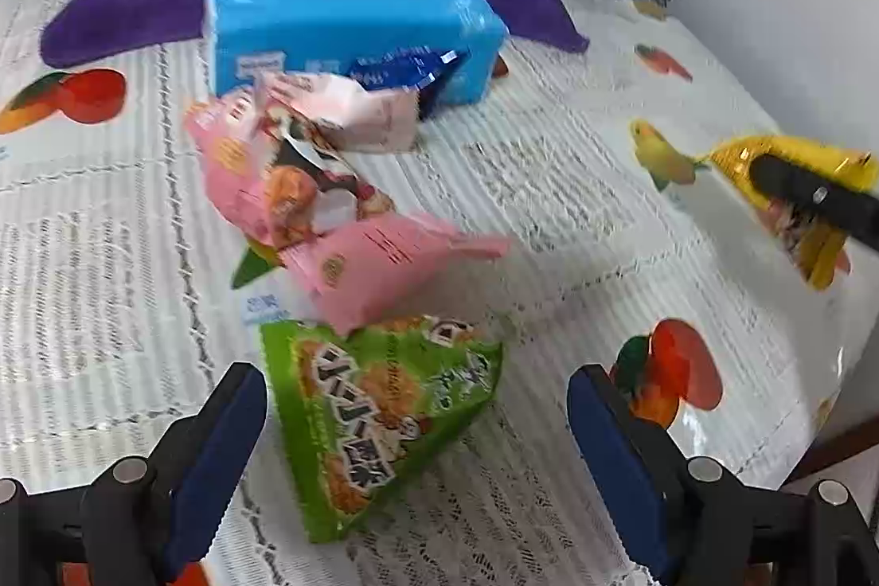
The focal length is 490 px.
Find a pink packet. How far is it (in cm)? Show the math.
Pixel: (386, 263)
Edge pixels: (376, 215), (415, 291)
Size in pixels = √((415 − 376)² + (291 − 215)²) = 85 px
Real size ≈ 2.9 cm
Depth = focal length × real size ÷ size in pixels = 490 × 2.9 ÷ 85 = 16.7 cm
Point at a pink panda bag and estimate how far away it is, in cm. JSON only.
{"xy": [283, 184], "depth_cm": 15.4}
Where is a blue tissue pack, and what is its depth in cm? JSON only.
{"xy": [346, 25], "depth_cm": 21.0}
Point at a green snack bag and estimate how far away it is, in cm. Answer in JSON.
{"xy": [378, 415], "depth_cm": 12.7}
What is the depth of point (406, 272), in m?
0.154
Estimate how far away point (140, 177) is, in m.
0.195
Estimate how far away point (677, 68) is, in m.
0.419
